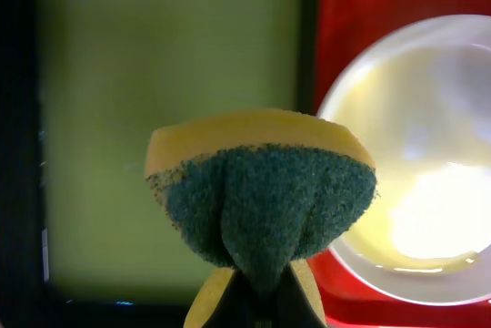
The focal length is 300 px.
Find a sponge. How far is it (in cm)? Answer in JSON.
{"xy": [261, 177], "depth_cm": 6.8}
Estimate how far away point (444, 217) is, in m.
0.21
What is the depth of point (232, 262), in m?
0.08
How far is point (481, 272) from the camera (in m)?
0.21
